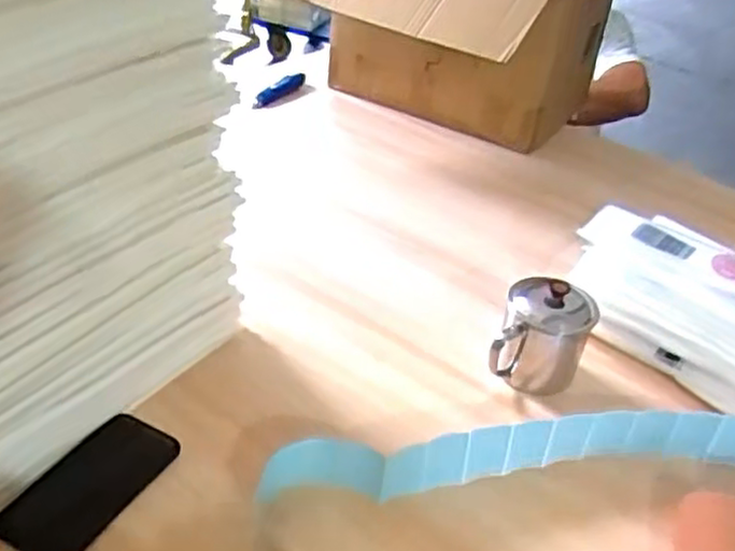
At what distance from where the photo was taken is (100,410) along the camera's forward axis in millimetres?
662

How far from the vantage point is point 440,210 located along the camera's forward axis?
1.05 m

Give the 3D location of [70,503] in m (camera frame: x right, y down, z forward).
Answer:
(-0.243, 0.186, 0.611)

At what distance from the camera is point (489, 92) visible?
1.22 m

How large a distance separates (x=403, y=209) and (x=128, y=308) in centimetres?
49.2

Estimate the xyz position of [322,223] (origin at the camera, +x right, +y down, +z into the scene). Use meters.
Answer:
(-0.060, -0.069, 1.011)

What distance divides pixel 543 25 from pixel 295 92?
0.44 metres

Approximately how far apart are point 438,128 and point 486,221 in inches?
11.15

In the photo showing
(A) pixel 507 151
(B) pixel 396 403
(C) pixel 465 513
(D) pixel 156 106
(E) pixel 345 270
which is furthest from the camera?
(A) pixel 507 151

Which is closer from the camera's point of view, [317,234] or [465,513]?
[465,513]

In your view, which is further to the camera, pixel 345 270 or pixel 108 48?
pixel 345 270

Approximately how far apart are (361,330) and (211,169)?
259mm

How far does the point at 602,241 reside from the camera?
0.85 m

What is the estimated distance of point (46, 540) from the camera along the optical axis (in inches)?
22.96

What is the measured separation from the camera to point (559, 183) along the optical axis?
3.804ft

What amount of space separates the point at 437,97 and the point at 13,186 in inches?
34.67

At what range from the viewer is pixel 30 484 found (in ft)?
2.01

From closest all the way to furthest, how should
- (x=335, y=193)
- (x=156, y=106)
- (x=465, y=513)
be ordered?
(x=156, y=106) < (x=465, y=513) < (x=335, y=193)

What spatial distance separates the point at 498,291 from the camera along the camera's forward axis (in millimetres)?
913

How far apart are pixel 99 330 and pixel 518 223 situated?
61.4 cm

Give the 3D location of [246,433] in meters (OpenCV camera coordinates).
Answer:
(-0.113, 0.148, 0.708)

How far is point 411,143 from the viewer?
1227 mm
